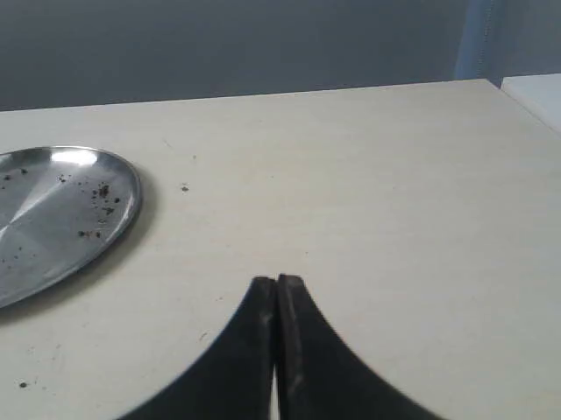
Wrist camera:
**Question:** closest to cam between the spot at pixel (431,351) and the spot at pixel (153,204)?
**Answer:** spot at pixel (431,351)

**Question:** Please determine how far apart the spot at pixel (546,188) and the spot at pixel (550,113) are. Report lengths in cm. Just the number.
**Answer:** 17

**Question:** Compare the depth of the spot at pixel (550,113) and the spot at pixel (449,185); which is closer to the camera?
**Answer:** spot at pixel (449,185)

